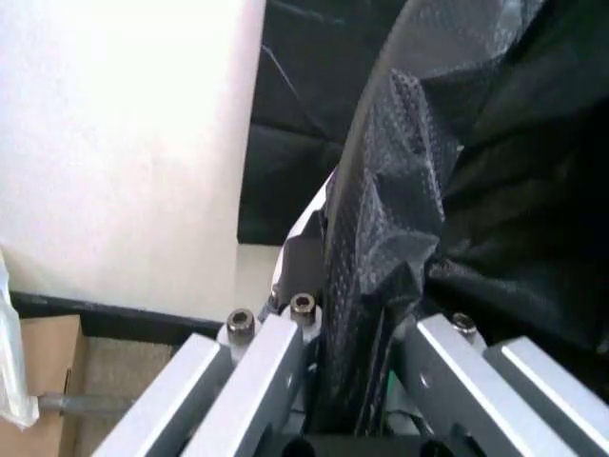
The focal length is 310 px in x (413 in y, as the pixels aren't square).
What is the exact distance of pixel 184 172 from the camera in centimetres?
38.4

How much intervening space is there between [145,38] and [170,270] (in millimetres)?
242

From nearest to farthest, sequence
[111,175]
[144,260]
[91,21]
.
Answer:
[91,21]
[111,175]
[144,260]

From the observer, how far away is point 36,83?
12.65 inches

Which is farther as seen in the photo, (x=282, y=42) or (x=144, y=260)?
(x=144, y=260)

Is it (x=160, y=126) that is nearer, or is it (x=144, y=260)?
(x=160, y=126)

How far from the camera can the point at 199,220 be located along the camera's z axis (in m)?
0.421

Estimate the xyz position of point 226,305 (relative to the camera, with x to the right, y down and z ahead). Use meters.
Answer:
(-0.122, 0.090, 0.501)

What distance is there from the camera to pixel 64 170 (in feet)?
1.192

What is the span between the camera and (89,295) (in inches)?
18.23

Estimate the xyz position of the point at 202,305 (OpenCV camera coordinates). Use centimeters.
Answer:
(-16.0, 8.9, 49.6)

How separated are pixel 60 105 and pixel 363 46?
1.084 feet

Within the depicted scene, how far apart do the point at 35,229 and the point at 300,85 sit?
36.3 cm

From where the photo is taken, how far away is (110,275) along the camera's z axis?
1.470 ft

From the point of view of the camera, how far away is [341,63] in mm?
328

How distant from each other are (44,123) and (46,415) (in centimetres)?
25.0

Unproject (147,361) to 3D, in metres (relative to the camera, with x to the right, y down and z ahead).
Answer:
(-0.247, 0.156, 0.494)

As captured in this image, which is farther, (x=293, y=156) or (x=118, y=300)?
(x=118, y=300)

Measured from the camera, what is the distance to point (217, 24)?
317mm

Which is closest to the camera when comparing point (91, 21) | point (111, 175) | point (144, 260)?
point (91, 21)

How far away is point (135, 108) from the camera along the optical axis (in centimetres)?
34.3

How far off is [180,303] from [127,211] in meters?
0.143
